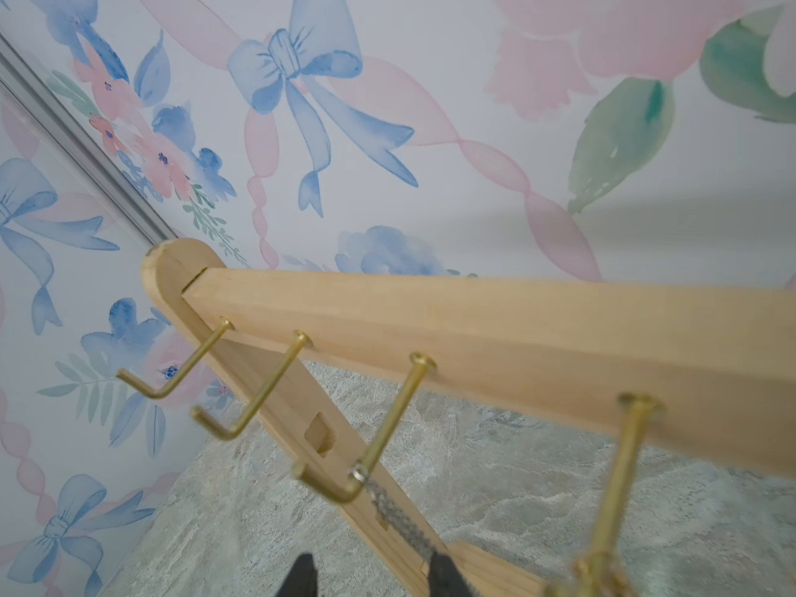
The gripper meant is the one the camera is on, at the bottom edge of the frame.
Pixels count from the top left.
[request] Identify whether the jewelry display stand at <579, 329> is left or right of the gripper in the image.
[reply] Right, no doubt.
